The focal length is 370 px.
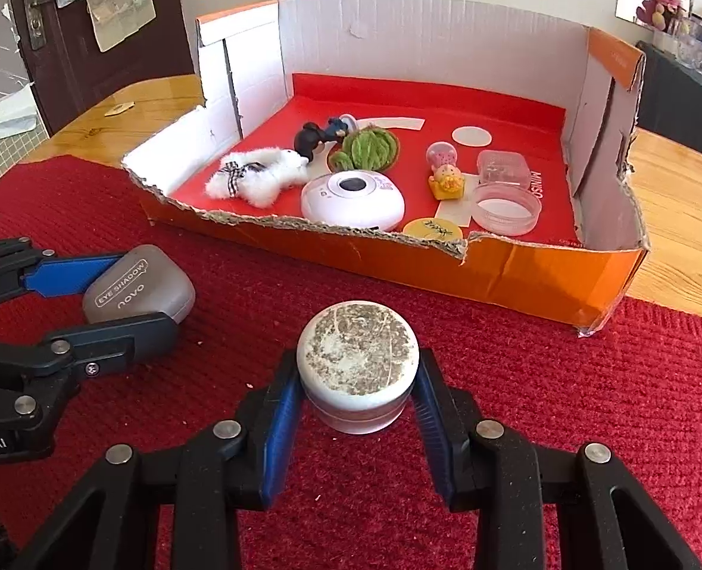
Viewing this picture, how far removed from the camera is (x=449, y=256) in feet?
0.404

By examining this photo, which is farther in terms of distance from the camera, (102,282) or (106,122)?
(106,122)

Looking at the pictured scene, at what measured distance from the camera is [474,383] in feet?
0.451

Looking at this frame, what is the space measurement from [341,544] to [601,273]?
0.132 meters

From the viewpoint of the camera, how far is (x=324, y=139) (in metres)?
0.239

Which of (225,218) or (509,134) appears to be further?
(509,134)

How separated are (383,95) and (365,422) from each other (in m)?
0.288

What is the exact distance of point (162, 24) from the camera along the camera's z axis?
1.144 metres

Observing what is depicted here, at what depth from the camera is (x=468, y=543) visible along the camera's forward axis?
0.319 ft

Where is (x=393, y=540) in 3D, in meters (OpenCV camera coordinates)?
(0.014, 0.086, 0.101)

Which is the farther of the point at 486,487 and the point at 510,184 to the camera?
the point at 510,184

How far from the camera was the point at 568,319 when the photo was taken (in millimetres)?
145

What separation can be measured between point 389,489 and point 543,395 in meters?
0.071

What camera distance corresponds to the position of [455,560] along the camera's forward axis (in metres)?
0.094

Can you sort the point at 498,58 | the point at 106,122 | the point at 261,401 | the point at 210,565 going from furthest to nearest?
the point at 106,122 → the point at 498,58 → the point at 261,401 → the point at 210,565

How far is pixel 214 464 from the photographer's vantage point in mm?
66

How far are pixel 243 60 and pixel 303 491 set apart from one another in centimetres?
29.9

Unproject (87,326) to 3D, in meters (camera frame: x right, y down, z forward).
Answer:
(-0.091, 0.016, 0.103)

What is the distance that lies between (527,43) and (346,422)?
29.1cm

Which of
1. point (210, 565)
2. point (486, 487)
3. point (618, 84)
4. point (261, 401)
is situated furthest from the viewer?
point (618, 84)

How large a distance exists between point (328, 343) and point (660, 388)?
0.155m

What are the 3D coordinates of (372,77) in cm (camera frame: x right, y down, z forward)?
(1.9, -18.5, 29.1)

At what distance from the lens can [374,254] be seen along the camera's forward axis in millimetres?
142
